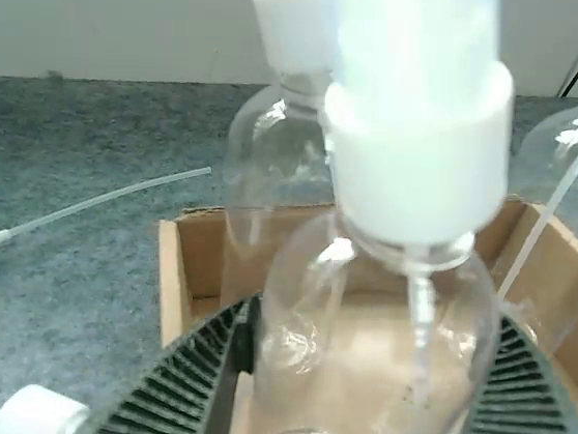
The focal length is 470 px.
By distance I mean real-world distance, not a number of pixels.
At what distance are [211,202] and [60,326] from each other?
95mm

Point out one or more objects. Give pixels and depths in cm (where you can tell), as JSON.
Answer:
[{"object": "clear held bottle", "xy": [370, 385]}, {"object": "cardboard box", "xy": [190, 271], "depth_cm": 17.9}, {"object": "side bottle", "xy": [567, 156], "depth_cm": 13.3}]

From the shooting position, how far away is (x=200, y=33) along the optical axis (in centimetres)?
33.8

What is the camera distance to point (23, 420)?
125 mm

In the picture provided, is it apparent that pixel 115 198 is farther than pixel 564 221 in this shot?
Yes

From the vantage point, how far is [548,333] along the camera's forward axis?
0.171 meters

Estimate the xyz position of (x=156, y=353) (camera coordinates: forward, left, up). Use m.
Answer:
(0.168, 0.047, -0.049)

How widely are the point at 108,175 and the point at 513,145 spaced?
0.911ft

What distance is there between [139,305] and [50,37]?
22.9 centimetres

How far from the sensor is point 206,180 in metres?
0.259

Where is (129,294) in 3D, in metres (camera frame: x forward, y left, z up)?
(0.190, 0.064, -0.031)

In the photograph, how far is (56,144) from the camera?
268mm

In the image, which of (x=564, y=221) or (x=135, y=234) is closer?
(x=564, y=221)

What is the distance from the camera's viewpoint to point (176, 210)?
0.235 m

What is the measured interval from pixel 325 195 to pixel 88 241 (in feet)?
0.443

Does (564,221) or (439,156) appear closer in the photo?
(439,156)

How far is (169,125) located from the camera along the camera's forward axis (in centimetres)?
30.1

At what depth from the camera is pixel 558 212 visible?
0.471ft
